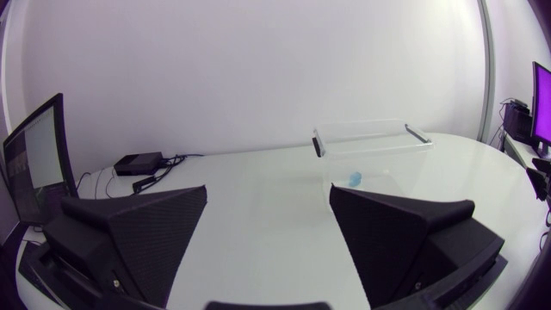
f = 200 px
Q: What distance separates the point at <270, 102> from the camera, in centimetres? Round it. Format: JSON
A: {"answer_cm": 74}
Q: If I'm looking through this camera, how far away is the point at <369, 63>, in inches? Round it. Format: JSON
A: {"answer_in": 26}
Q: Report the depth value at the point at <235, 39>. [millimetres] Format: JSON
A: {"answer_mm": 643}
